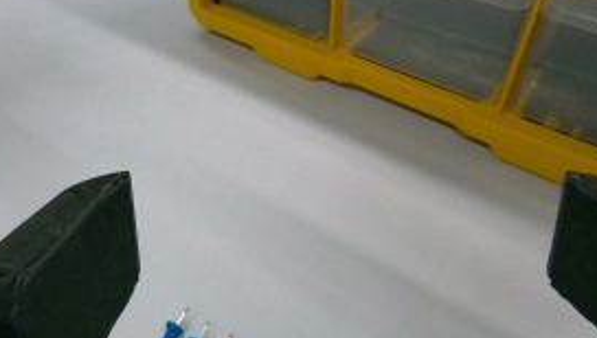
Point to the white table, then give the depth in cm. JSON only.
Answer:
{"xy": [31, 97], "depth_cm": 33.7}

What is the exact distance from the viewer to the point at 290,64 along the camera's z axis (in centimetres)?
35.4

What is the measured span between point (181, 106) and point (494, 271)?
0.22 metres

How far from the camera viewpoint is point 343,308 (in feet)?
0.72

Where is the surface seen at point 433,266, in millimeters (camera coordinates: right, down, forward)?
(66, 48, 235)

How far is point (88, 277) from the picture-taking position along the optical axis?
7.7 cm

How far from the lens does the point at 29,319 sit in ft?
0.21

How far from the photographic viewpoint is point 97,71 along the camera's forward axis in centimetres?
36.2

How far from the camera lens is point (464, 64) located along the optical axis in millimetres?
285

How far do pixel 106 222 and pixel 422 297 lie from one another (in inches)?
6.87

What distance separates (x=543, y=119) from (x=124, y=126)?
0.849 ft

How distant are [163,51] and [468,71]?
235mm

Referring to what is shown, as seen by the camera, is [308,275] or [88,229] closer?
[88,229]

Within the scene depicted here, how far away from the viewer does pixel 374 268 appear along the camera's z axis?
23.5 centimetres

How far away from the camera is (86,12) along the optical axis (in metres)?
0.43

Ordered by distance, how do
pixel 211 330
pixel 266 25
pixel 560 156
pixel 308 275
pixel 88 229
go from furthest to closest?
pixel 266 25
pixel 560 156
pixel 308 275
pixel 211 330
pixel 88 229

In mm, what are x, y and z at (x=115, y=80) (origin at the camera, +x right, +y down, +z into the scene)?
(-136, -66, 354)

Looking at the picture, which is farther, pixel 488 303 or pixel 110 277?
pixel 488 303
